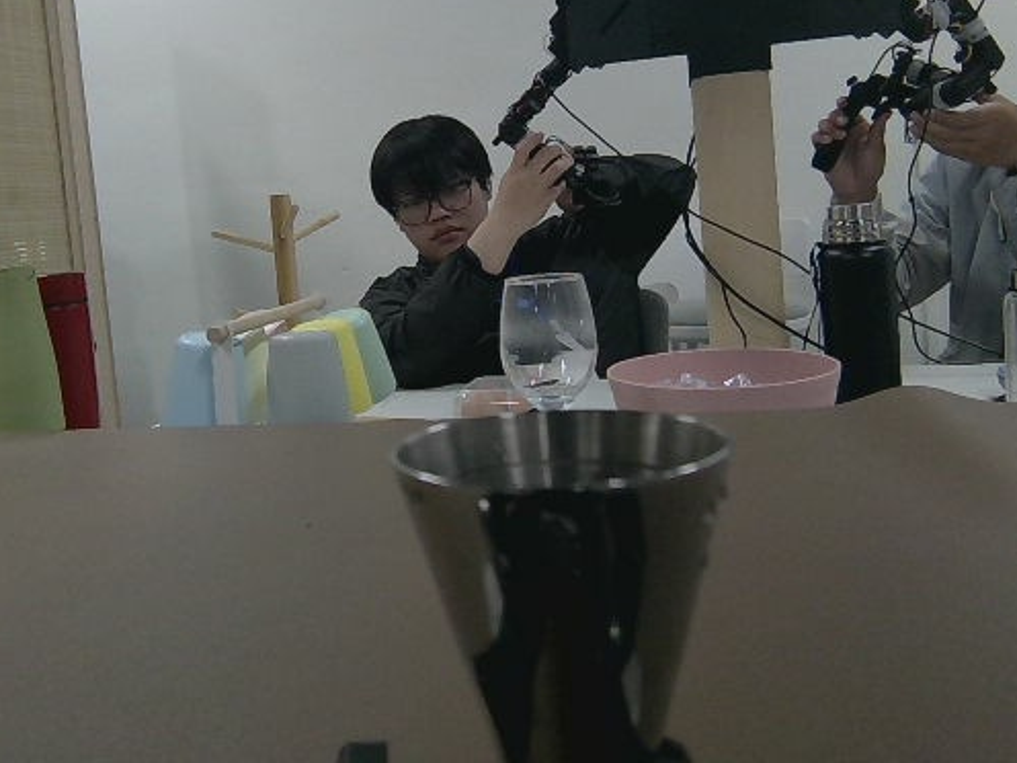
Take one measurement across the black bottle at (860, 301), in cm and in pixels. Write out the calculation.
Physical span ≈ 7.2 cm
Opposite edges: (820, 304), (897, 299)
Span in pixels = √((897 - 820)² + (304 - 299)²) = 77 px
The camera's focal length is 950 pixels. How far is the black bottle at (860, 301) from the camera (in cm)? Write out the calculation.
Distance from the camera = focal length × physical span / span in pixels = 950 × 7.2 / 77 = 88.8 cm
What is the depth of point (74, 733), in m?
0.296
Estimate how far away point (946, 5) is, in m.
1.175
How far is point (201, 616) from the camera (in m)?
0.378
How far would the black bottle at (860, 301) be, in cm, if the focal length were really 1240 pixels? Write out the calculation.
Distance from the camera = focal length × physical span / span in pixels = 1240 × 7.2 / 77 = 115.9 cm
